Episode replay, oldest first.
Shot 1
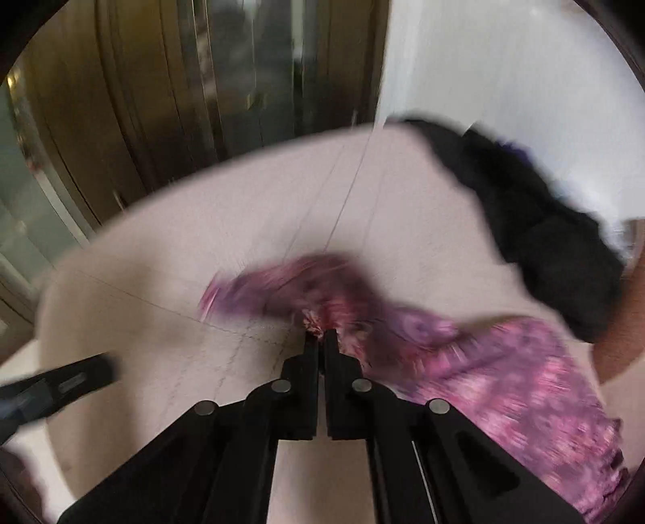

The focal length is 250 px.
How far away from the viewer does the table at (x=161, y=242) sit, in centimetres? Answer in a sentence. In camera coordinates, the table at (x=161, y=242) has a depth of 25.5cm.
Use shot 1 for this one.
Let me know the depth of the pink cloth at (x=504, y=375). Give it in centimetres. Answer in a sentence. The depth of the pink cloth at (x=504, y=375) is 17.6cm.
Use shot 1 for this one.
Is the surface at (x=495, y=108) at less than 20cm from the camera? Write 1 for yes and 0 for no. 0
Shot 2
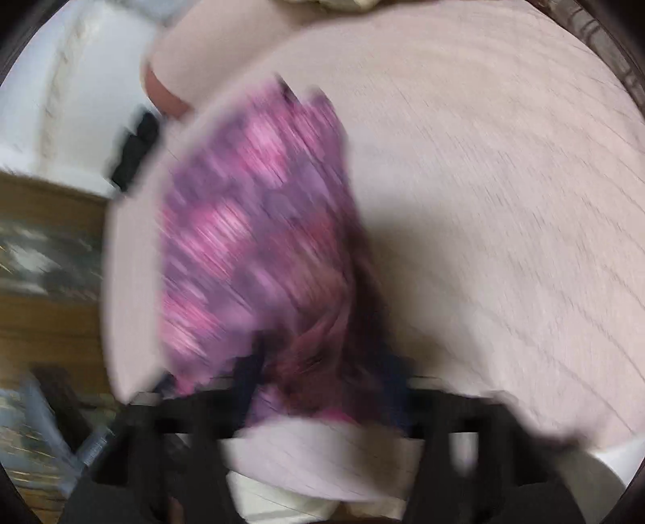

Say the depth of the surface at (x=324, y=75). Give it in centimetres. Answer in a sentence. Looking through the camera, the surface at (x=324, y=75) is about 25.3cm away.
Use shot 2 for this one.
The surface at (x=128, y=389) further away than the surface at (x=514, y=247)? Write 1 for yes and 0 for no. 1
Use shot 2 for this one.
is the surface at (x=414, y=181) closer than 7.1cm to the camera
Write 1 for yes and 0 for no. 0
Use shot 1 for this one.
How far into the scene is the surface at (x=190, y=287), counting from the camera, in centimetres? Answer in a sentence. The distance between the camera and the surface at (x=190, y=287) comes out to 22.0cm.
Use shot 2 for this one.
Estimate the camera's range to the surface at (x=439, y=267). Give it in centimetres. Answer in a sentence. The surface at (x=439, y=267) has a depth from the camera of 15.8cm.
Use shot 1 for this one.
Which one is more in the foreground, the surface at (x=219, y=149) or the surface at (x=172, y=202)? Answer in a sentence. Looking at the surface at (x=219, y=149) and the surface at (x=172, y=202), the camera sits closer to the surface at (x=172, y=202).
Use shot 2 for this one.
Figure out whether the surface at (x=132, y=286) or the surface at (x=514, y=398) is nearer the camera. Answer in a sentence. Measured from the camera, the closer of the surface at (x=514, y=398) and the surface at (x=132, y=286) is the surface at (x=514, y=398).
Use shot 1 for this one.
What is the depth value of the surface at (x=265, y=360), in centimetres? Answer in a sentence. The camera is separated from the surface at (x=265, y=360) by 18.5cm.
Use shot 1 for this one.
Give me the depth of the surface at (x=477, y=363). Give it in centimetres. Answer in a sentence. Measured from the camera, the surface at (x=477, y=363) is 18.1cm away.
